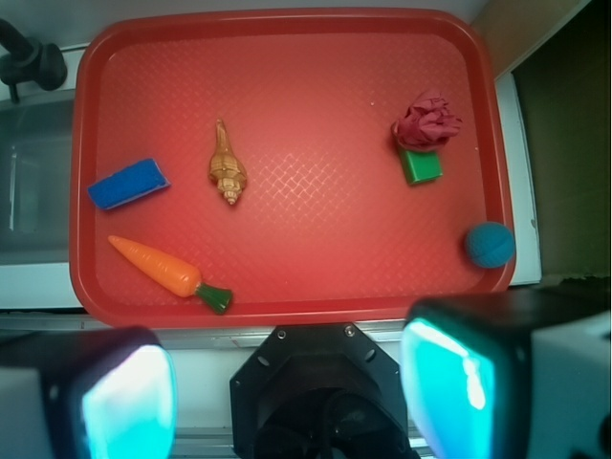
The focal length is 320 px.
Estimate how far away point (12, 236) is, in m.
0.290
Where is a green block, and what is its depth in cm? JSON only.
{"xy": [422, 166], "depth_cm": 28.3}
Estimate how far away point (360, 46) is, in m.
0.305
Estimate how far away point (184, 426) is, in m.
0.278
